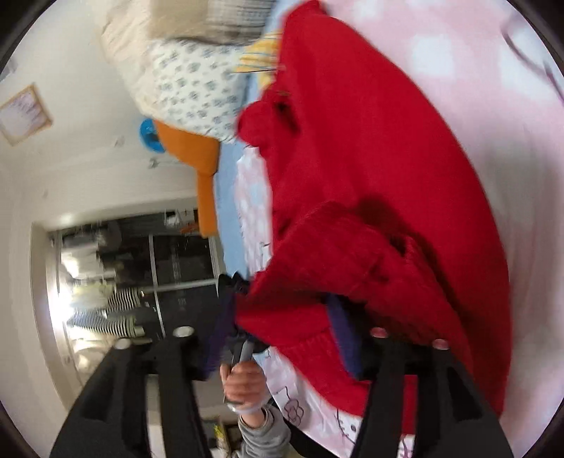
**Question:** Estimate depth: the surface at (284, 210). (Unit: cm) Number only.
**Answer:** 23.4

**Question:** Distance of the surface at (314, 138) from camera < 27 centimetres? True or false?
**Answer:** True

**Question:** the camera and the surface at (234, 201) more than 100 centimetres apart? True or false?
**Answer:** False

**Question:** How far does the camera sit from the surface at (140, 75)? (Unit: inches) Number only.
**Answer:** 25.0

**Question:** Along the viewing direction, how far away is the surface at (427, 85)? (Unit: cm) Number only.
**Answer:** 9.5

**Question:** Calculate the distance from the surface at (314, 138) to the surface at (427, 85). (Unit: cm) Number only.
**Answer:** 11.9

